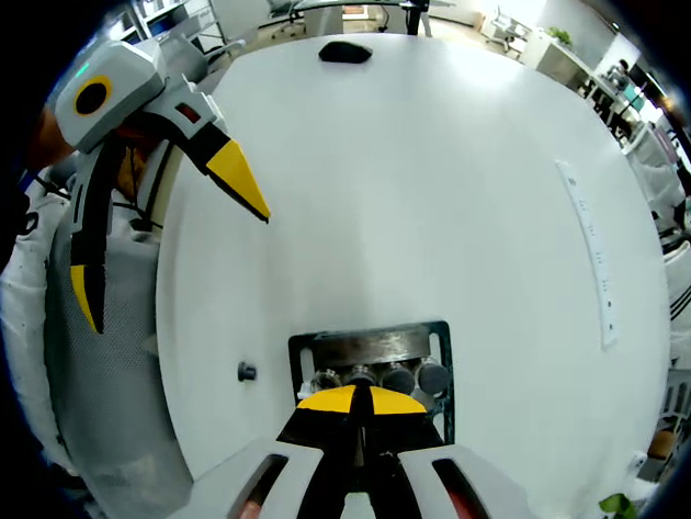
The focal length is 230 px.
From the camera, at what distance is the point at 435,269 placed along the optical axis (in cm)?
19.9

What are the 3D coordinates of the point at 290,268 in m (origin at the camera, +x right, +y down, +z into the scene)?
(-0.050, 0.008, 0.207)

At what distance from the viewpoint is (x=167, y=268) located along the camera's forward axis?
21.8cm

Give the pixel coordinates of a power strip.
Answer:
(592, 255)

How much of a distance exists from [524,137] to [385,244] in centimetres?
30.4

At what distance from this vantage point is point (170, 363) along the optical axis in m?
0.187

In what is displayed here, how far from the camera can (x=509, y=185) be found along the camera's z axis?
0.724 ft

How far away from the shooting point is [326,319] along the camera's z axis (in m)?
0.192

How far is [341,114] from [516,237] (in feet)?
0.837

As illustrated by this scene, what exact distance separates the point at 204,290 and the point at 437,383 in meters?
0.223

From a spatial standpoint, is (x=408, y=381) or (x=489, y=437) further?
(x=489, y=437)

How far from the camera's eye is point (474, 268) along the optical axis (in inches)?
7.74

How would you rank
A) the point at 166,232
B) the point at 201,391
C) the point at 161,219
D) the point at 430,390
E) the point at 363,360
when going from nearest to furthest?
the point at 430,390
the point at 363,360
the point at 201,391
the point at 166,232
the point at 161,219

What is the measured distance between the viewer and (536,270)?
191mm

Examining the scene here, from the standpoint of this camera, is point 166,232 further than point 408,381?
Yes

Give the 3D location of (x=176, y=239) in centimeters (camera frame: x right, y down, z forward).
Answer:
(-20.4, -2.8, 22.7)

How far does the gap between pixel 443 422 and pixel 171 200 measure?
0.405m

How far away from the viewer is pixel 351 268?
0.203 m
